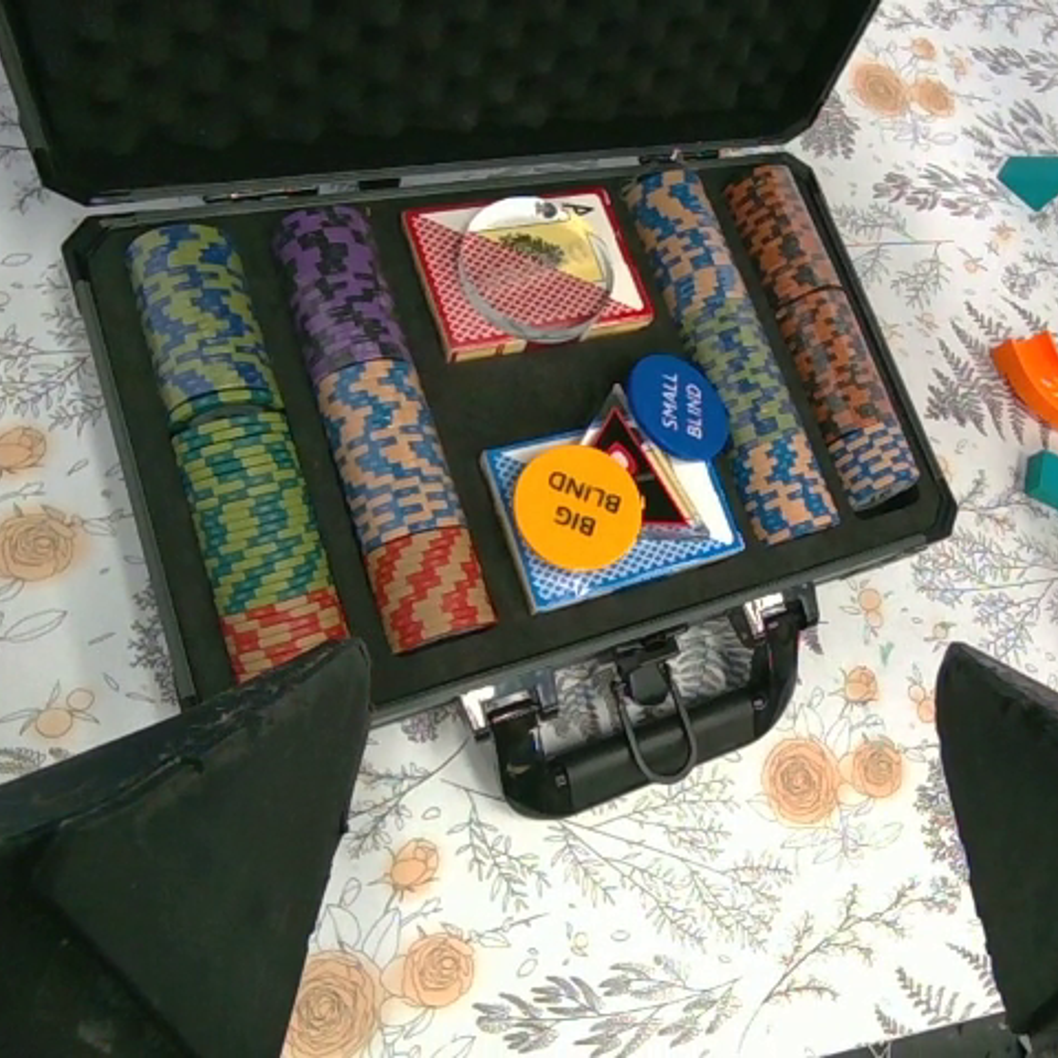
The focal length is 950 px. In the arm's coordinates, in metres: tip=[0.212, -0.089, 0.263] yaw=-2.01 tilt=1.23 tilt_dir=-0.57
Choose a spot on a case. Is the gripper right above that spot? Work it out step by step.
Case: at (274, 109)
Going straight down, the gripper lands at: (432, 782)
Offset right in the picture ≈ -0.089 m
Offset up in the picture ≈ 0.240 m
Picture right, in the arm's axes = (cos(yaw), sin(yaw)) = (cos(-2.01), sin(-2.01)) = (-0.425, -0.905)
Picture up, in the arm's axes = (-sin(yaw), cos(yaw)) = (0.905, -0.425)
Move = offset right · picture right + offset up · picture up = -0.089 · (-0.425, -0.905) + 0.240 · (0.905, -0.425) = (0.255, -0.021) m
Goal = tip + move = (0.212, -0.089) + (0.255, -0.021) = (0.467, -0.110) m
Length of the move = √(0.255² + (-0.021)²) = 0.256 m
Lined up (within 0.02 m)? 0.256 ≥ 0.02, so no
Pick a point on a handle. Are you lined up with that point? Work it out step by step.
Handle: at (560, 783)
Going straight down, the gripper lands at: (432, 782)
Offset right in the picture ≈ 0.047 m
Offset up in the picture ≈ 0.000 m
Picture right, in the arm's axes = (cos(yaw), sin(yaw)) = (cos(-2.01), sin(-2.01)) = (-0.425, -0.905)
Picture up, in the arm's axes = (-sin(yaw), cos(yaw)) = (0.905, -0.425)
Move = offset right · picture right + offset up · picture up = 0.047 · (-0.425, -0.905) + 0.000 · (0.905, -0.425) = (-0.020, -0.043) m
Goal = tip + move = (0.212, -0.089) + (-0.020, -0.043) = (0.192, -0.132) m
Length of the move = √((-0.020)² + (-0.043)²) = 0.047 m
Lined up (within 0.02 m)? 0.047 ≥ 0.02, so no
